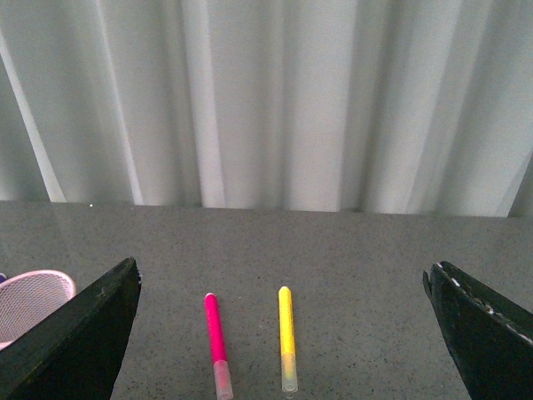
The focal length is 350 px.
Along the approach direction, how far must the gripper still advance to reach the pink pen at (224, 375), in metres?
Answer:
0.143 metres
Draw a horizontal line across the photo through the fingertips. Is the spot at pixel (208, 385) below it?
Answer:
yes
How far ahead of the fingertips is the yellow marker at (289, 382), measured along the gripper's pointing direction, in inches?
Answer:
5.4 inches
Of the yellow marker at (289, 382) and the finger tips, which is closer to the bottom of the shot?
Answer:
the yellow marker at (289, 382)
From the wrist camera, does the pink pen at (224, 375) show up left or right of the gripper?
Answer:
left
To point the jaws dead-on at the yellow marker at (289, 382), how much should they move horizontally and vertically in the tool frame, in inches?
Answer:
right 1.3 inches and down 11.0 inches
